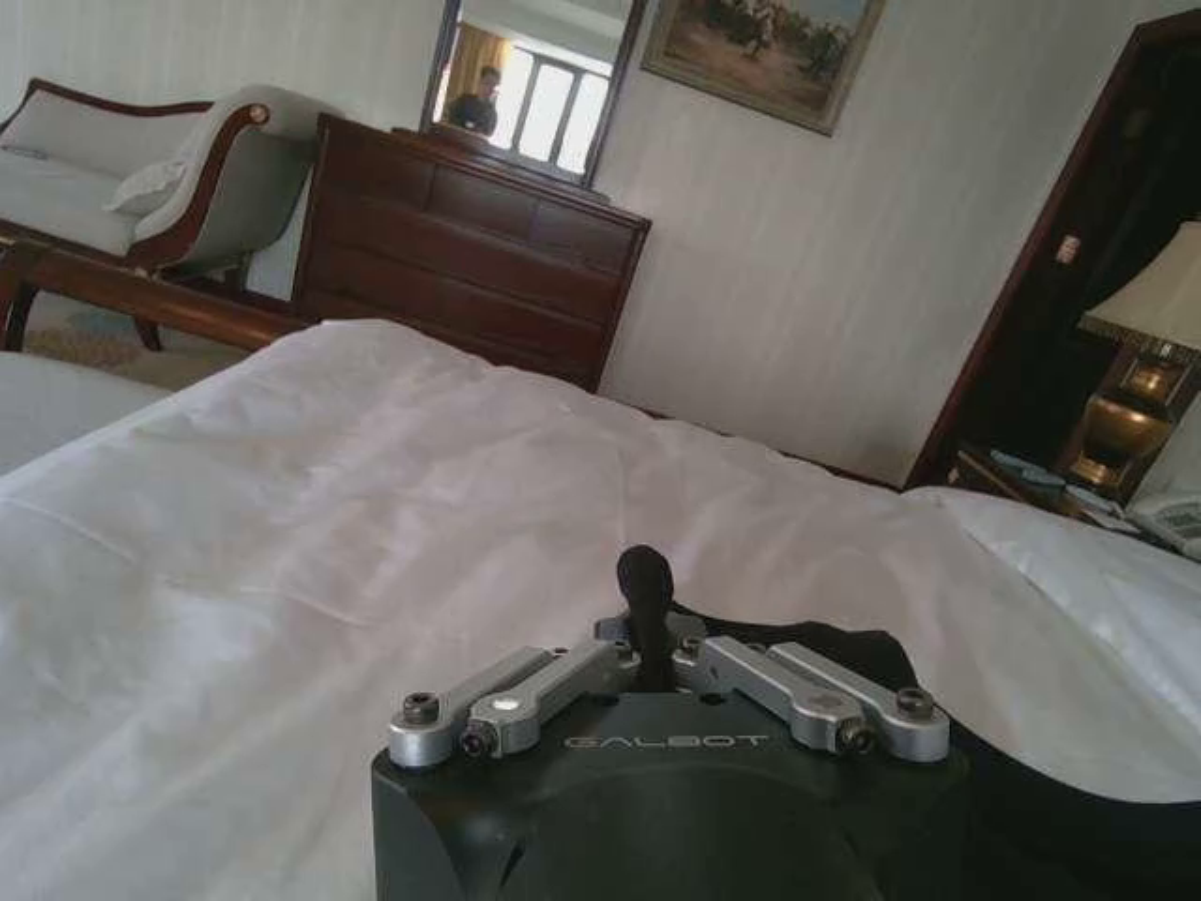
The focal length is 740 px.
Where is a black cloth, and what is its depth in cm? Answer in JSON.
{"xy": [473, 113], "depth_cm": 286.9}
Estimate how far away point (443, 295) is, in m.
2.66
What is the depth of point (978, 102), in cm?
292.8
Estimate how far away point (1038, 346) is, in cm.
310.8
